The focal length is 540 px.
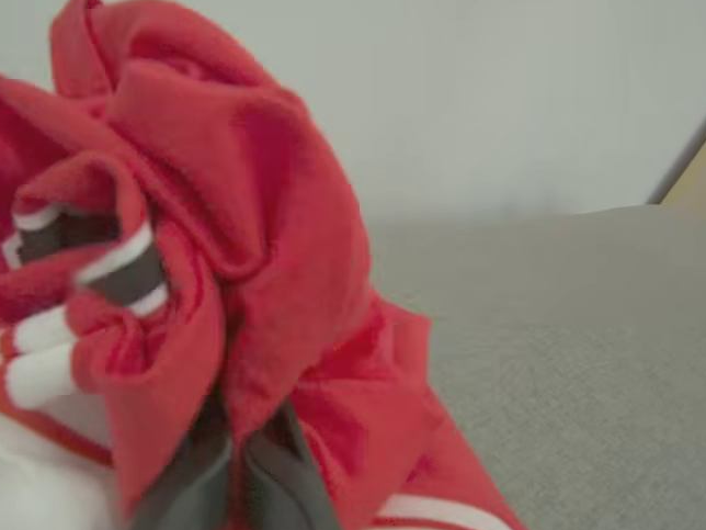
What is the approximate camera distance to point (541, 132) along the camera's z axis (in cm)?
60.5

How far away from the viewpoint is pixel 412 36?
420mm

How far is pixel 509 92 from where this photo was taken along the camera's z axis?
1.745 feet

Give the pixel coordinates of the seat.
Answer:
[651,408]

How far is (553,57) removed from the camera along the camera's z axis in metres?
0.542

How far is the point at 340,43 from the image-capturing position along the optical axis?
0.385m

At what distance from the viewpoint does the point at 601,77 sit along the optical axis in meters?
0.616

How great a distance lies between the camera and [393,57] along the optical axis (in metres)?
0.420

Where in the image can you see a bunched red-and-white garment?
(212, 166)

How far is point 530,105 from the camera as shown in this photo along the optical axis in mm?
568
